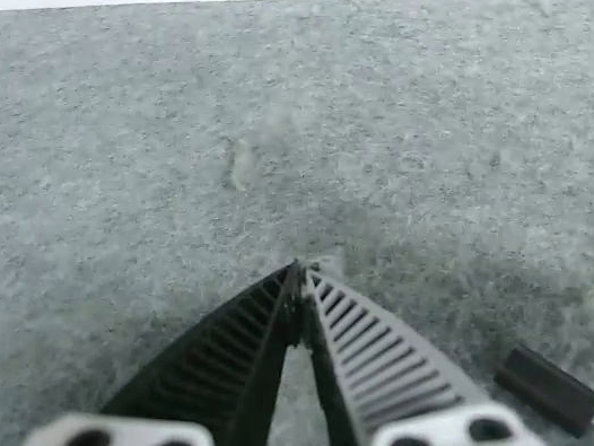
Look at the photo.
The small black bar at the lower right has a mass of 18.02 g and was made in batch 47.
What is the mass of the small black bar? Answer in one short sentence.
The small black bar has a mass of 18.02 g.

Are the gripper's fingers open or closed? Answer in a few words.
Closed, with tips together

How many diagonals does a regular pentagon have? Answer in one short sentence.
A regular pentagon has five diagonals.

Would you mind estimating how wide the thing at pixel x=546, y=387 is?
0.7 inches

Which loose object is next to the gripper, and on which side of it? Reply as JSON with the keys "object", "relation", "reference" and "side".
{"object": "small black bar", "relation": "next to", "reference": "gripper", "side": "right"}

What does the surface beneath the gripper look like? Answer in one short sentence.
It is a mottled grey surface that looks like felt or carpet.

